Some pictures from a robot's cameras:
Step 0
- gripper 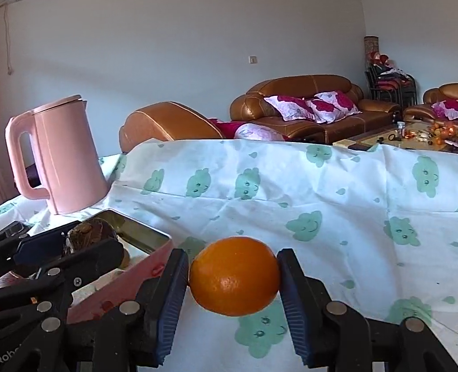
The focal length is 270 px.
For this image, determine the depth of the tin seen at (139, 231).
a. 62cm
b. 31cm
b
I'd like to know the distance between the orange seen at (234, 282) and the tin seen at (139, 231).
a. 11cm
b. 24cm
b
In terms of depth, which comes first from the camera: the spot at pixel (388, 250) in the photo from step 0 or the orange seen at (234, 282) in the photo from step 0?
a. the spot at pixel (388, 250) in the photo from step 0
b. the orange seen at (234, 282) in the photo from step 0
b
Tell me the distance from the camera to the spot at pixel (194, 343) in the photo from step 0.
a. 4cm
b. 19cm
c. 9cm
b
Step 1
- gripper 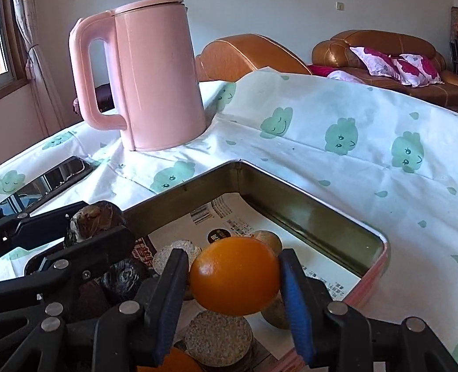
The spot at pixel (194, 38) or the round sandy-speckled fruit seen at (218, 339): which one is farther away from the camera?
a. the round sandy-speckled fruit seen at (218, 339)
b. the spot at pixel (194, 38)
b
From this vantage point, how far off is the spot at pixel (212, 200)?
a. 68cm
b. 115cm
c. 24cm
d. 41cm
c
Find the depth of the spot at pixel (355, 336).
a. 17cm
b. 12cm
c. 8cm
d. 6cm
d
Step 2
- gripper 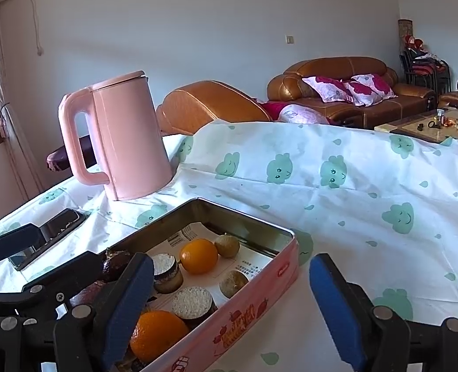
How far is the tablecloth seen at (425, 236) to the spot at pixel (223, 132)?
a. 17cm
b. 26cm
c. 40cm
c
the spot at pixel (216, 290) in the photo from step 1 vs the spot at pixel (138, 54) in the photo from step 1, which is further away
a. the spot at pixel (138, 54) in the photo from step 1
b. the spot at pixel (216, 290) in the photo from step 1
a
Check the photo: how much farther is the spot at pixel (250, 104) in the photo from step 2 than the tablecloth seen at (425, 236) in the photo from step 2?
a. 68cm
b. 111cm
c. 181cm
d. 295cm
b
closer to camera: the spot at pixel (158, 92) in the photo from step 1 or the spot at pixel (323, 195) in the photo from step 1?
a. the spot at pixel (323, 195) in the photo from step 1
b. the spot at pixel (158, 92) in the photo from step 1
a
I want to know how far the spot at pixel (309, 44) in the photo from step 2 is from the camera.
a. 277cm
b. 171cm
a
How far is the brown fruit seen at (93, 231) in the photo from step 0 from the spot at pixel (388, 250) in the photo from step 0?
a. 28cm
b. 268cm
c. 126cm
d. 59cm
a
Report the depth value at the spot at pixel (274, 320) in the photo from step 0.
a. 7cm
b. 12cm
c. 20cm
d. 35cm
c
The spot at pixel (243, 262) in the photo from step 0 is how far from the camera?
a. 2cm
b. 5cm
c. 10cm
c
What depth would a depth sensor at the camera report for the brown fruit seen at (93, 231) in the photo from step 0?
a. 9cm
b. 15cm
b
